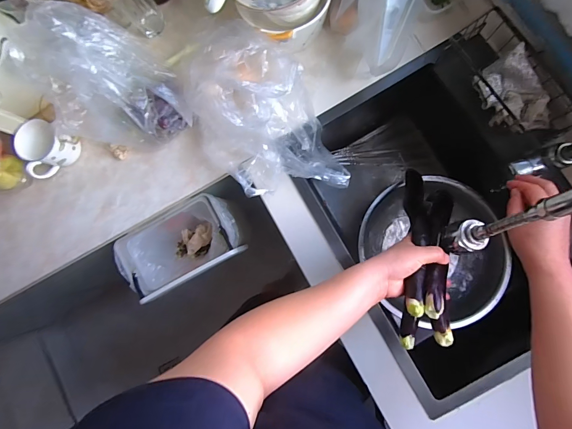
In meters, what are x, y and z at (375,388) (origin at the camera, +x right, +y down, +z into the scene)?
(0.159, 0.304, 0.572)

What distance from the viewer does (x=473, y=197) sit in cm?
66.1

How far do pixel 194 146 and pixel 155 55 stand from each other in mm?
216

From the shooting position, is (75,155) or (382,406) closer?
(382,406)

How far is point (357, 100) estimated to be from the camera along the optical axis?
0.617m

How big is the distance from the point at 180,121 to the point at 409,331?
0.512 meters

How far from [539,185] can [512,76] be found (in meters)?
0.195

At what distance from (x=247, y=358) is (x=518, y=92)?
0.572 m

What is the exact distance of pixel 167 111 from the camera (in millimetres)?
579

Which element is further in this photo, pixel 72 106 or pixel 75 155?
pixel 75 155

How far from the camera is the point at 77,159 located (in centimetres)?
68.3

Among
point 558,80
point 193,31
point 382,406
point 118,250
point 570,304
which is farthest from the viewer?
point 118,250

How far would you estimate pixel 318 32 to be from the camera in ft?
2.007

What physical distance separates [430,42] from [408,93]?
0.542 feet

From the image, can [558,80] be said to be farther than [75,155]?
No

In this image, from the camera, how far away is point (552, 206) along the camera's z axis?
317 mm

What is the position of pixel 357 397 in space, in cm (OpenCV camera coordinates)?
(10.8, 27.2, 49.0)

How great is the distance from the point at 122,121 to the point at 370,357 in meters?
0.613

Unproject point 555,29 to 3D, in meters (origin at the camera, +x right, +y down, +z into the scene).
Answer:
(0.405, -0.277, 0.450)

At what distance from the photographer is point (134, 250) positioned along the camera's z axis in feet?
2.531

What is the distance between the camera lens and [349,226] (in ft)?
2.546

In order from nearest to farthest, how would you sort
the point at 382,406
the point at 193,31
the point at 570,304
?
the point at 570,304 → the point at 382,406 → the point at 193,31

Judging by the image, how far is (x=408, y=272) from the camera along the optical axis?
0.433 metres
